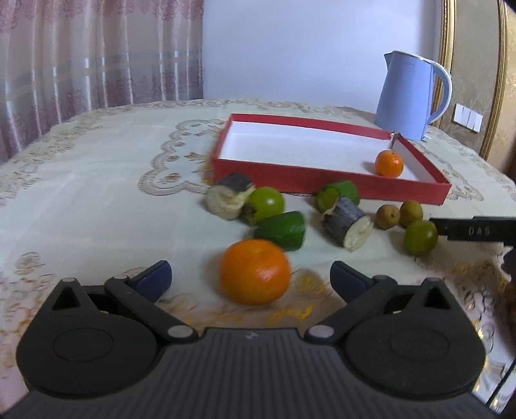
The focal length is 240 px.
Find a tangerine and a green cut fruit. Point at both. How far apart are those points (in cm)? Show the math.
Tangerine: pixel (255, 268), depth ~ 12.7 cm
Green cut fruit: pixel (283, 228), depth ~ 17.1 cm
Difference in the image plane ~ 2.7 cm
Depth difference = 17.1 - 12.7 = 4.4 cm
Distance = sqrt(difference in the image plane**2 + depth difference**2) = sqrt(2.7**2 + 4.4**2) = 5.2 cm
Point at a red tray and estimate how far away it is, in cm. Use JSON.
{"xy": [291, 154], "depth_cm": 32.8}
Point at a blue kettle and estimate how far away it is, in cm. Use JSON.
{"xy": [403, 108], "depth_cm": 47.5}
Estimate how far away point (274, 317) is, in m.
0.132
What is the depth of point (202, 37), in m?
1.058
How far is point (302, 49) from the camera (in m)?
0.962
